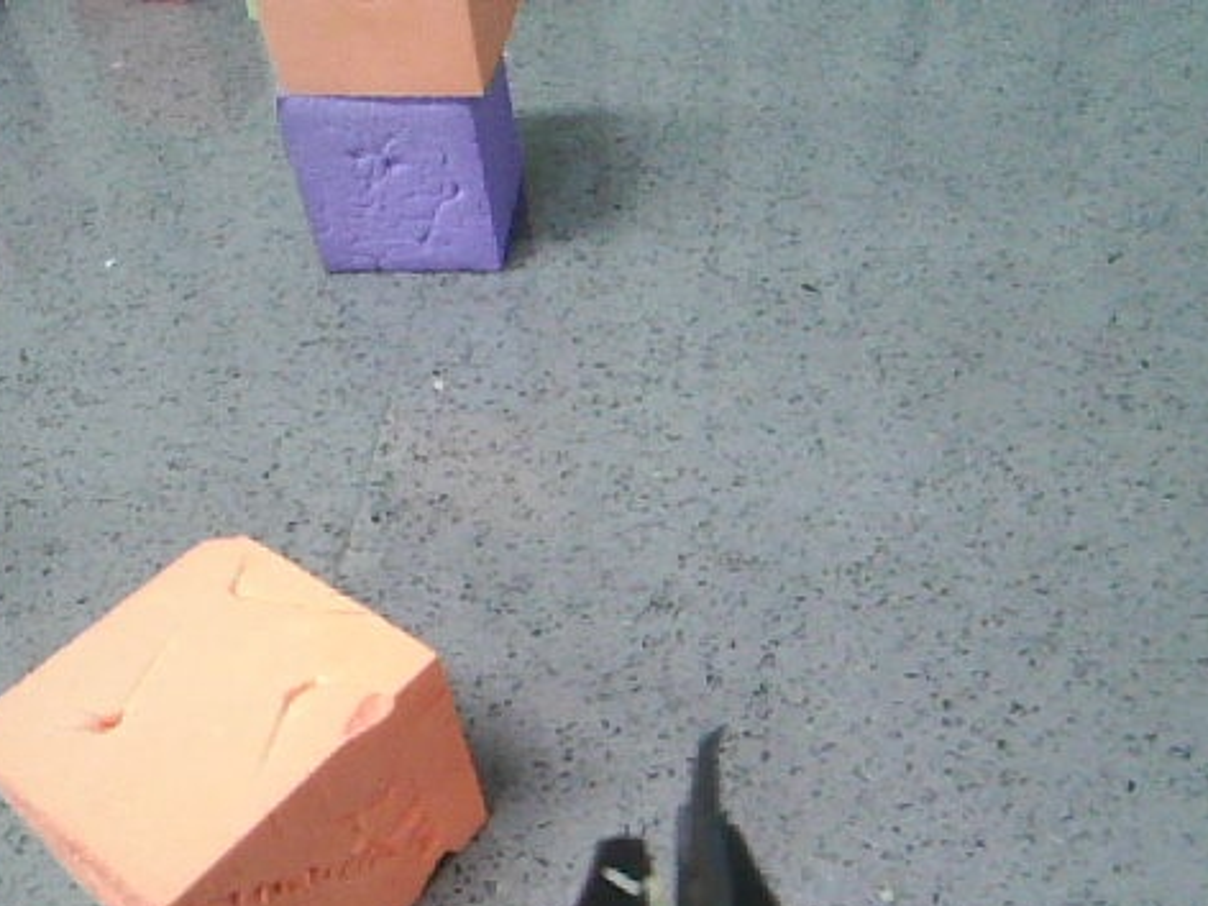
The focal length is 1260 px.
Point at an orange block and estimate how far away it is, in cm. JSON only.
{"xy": [382, 49], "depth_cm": 35.4}
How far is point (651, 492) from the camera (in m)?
0.337
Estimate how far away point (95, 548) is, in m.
0.336
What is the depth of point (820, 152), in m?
0.443
